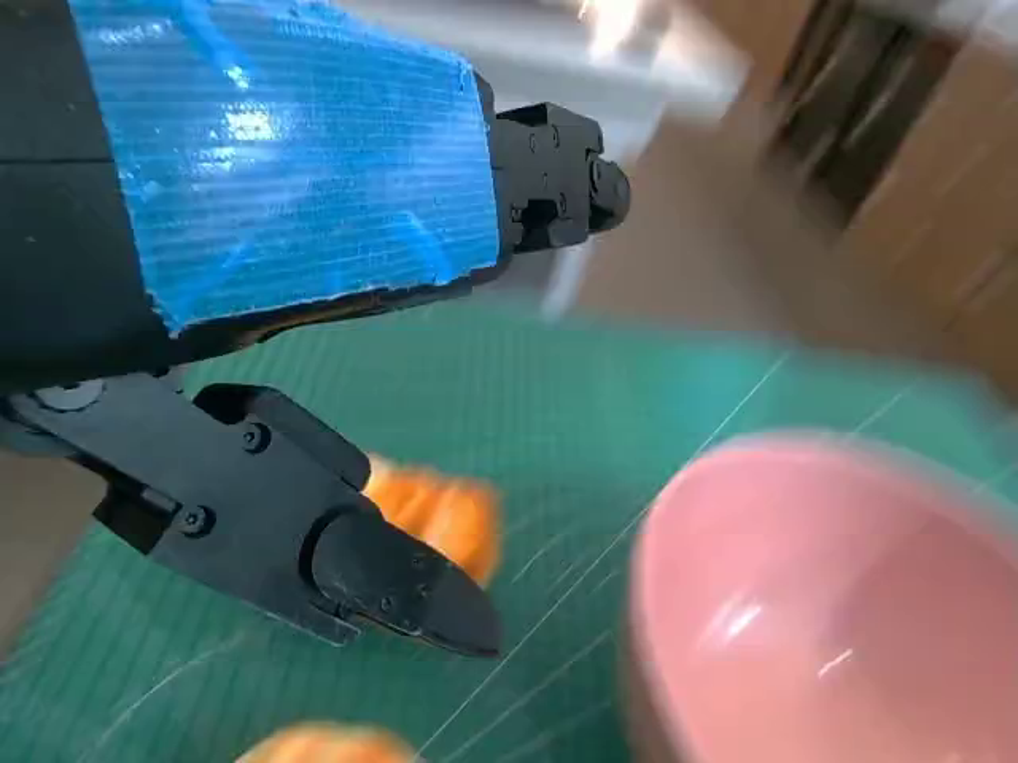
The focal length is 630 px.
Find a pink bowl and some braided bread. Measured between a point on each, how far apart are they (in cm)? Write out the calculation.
Pink bowl: at (827, 604), depth: about 28.7 cm
Braided bread: at (438, 517), depth: about 27.6 cm
Gap across the image: about 18.4 cm
Depth gap = 28.7 - 27.6 = 1.1 cm
Total distance = sqrt(gap across the image^2 + depth gap^2) = sqrt(18.4^2 + 1.1^2) = 18.4 cm
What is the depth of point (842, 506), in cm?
27.3
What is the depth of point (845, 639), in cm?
28.2
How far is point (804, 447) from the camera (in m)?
0.255
